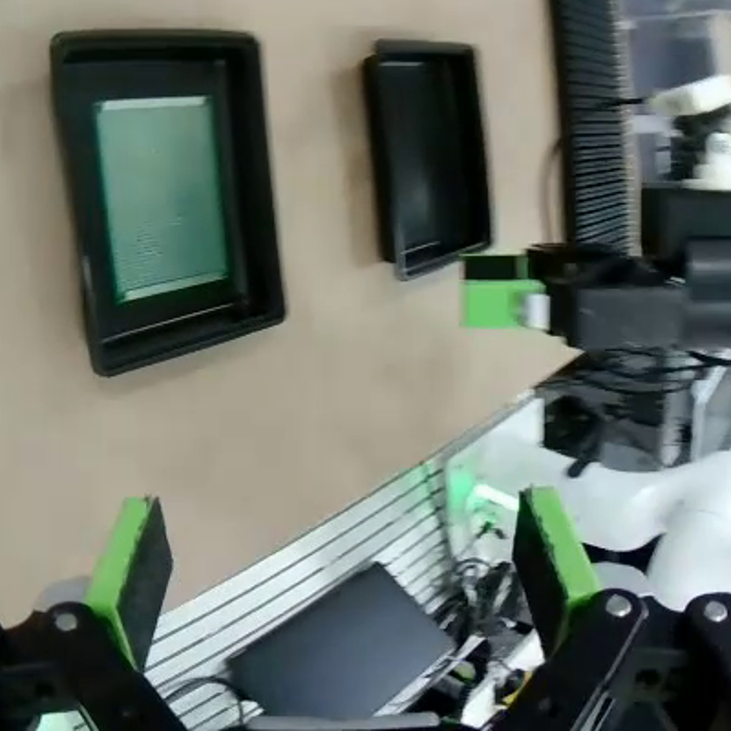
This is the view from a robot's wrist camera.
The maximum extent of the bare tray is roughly 0.197 m.
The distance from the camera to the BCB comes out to 0.400 m.
